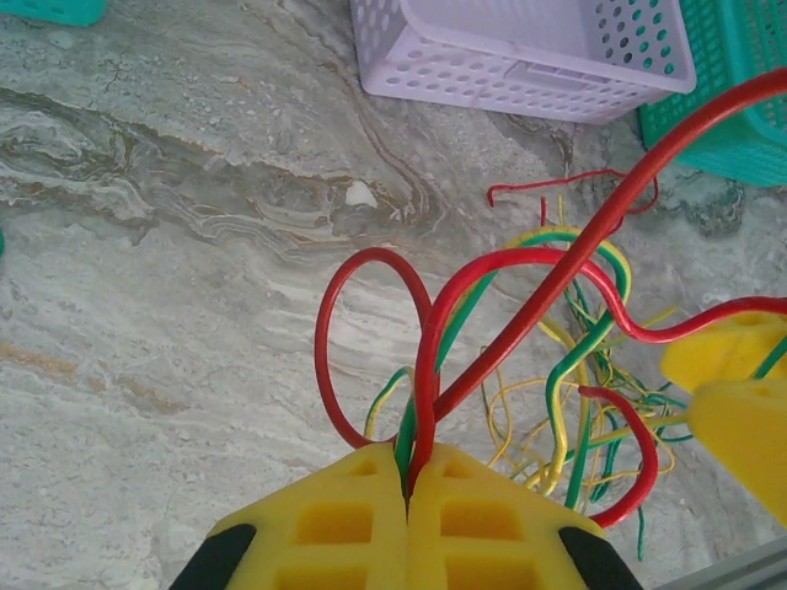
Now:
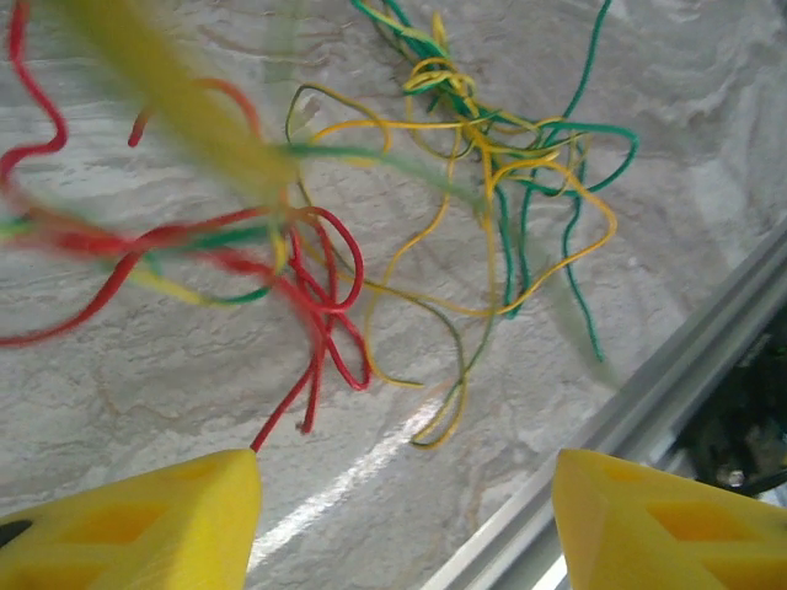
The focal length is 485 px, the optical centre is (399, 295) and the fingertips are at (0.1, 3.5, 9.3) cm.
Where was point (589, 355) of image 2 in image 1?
[634, 553]
